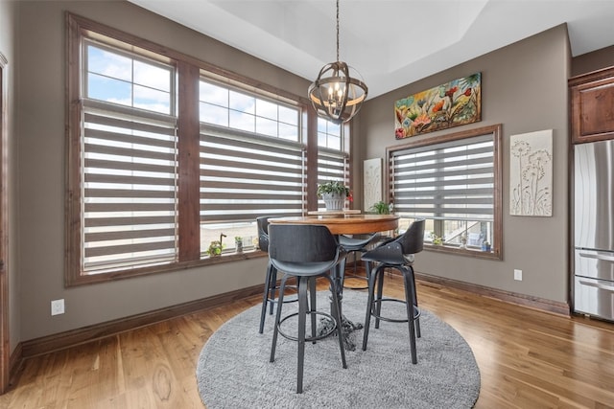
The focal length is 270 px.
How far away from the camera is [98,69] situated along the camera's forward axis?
8.10 ft

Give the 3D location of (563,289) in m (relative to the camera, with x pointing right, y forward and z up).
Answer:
(2.70, 2.83, -0.90)

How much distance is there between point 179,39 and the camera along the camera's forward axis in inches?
113

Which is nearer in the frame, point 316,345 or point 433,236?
point 316,345

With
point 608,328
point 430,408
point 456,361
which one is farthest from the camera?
point 608,328

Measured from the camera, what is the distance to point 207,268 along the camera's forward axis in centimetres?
305

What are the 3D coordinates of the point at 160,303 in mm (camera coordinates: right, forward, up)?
(-1475, 2705, -996)

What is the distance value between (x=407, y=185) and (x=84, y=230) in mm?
4120

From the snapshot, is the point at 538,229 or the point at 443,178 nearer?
the point at 538,229

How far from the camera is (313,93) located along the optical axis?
256cm

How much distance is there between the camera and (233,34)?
303 centimetres

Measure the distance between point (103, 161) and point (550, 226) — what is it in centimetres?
456

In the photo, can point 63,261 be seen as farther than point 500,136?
No

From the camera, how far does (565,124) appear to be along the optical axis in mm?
2816

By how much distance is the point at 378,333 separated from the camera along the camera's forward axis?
2357 millimetres

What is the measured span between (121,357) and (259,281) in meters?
1.67

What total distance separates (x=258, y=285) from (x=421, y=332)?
1989 mm

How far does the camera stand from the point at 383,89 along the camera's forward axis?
445 cm

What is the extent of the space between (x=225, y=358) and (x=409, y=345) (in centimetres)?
144

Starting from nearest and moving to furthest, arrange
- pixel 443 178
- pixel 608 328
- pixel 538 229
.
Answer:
pixel 608 328, pixel 538 229, pixel 443 178

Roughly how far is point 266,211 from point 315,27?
243 cm

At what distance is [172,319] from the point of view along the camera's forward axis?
8.99 feet

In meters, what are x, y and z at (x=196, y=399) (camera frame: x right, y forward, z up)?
(-0.66, 1.60, -1.17)
